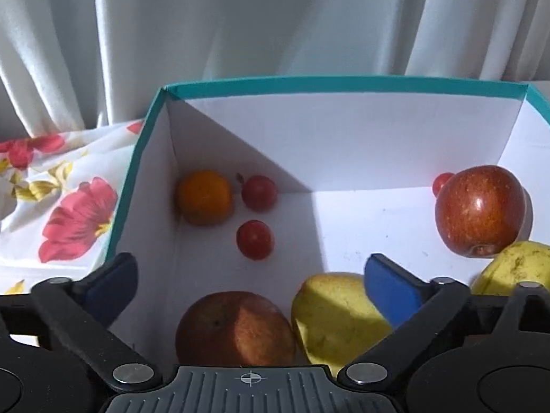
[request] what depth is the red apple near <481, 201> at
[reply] roughly 9.0 inches
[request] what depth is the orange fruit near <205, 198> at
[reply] roughly 11.4 inches
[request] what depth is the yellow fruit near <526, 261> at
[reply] roughly 7.8 inches
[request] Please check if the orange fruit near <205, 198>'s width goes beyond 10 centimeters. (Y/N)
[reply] N
